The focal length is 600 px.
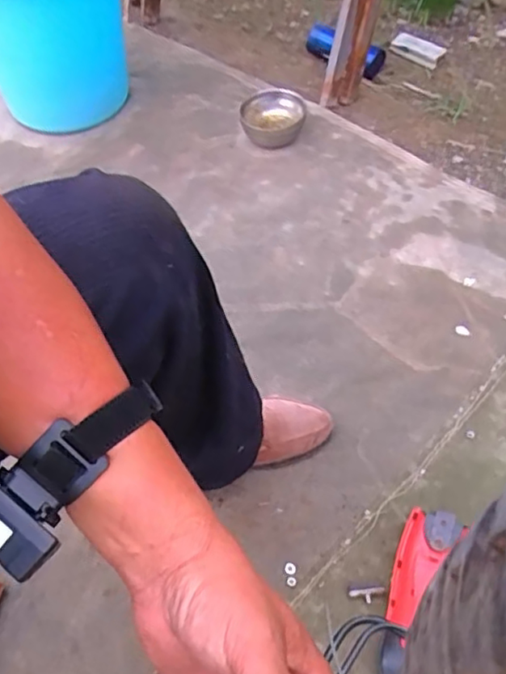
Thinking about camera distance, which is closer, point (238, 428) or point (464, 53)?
point (238, 428)

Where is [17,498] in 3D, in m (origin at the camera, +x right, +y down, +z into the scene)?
(-0.126, 0.087, 0.306)

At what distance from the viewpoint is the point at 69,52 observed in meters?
1.21

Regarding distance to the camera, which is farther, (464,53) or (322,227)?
(464,53)

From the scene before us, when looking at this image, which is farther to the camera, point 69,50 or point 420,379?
point 69,50

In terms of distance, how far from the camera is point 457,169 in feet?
3.83

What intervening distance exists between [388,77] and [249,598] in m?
1.32

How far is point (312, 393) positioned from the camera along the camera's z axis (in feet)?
2.85

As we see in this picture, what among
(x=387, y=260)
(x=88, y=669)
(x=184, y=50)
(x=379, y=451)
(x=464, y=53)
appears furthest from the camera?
(x=184, y=50)

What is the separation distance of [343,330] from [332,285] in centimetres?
9.4

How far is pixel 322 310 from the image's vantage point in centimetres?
96.5

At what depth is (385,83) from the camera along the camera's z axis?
135.6cm

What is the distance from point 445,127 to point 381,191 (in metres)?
0.23

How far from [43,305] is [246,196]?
892 millimetres

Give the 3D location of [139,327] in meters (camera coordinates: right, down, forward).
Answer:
(-0.075, -0.005, 0.392)

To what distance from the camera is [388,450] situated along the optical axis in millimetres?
804

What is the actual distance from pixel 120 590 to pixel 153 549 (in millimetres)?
445

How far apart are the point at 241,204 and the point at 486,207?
17.00 inches

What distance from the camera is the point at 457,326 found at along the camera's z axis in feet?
3.07

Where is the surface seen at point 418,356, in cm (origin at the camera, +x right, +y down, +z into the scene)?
(24.3, 3.2, 90.1)

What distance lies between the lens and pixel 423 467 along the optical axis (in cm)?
78.3

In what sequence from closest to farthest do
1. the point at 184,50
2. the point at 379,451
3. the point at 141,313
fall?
the point at 141,313
the point at 379,451
the point at 184,50

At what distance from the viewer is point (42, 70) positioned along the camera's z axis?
3.907 feet
